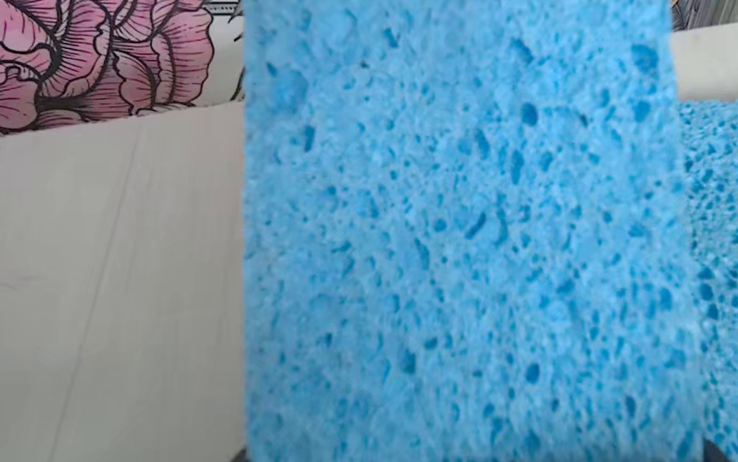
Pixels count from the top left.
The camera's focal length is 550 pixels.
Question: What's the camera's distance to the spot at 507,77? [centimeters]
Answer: around 8.0 centimeters

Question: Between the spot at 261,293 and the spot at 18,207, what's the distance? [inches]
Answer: around 5.6 inches

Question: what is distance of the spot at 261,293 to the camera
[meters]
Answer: around 0.088 meters

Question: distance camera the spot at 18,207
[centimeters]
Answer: around 19.7 centimeters

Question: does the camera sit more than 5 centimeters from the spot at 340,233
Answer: yes

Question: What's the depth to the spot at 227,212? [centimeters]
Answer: around 18.0 centimeters

